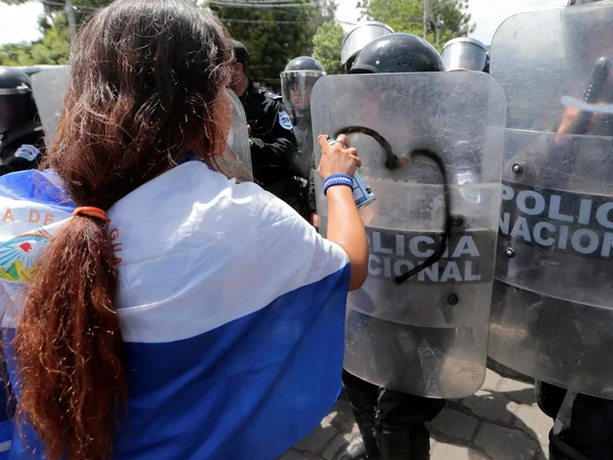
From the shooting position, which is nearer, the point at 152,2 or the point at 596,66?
the point at 152,2

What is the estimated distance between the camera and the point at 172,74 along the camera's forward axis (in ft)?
2.80

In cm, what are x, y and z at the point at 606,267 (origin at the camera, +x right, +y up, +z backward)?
(74, -9, -116)

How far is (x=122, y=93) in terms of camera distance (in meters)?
0.85

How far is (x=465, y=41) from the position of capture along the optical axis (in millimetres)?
5014

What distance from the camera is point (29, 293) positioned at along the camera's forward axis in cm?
79

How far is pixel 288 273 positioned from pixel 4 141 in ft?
8.92

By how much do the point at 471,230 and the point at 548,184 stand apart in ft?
0.75

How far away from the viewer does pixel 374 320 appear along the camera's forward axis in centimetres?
152

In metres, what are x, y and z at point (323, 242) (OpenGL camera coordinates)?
(0.03, -0.02, -0.93)

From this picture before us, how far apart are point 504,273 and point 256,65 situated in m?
20.8

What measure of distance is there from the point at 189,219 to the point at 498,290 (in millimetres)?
973

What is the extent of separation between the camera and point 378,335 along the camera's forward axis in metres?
1.53

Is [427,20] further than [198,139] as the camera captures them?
Yes

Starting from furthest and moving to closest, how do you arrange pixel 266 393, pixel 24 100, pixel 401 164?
pixel 24 100, pixel 401 164, pixel 266 393

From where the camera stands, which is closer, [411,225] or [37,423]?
[37,423]

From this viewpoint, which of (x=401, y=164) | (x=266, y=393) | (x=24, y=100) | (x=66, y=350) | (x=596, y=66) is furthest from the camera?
(x=24, y=100)

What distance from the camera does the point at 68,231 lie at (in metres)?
0.78

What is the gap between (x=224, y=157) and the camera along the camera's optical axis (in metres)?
1.05

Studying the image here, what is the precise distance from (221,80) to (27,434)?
726 mm

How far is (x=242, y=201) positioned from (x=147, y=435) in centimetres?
45

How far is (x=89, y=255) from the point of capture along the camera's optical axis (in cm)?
77

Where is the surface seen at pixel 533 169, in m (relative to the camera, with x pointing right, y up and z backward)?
(0.59, 0.16, -1.23)
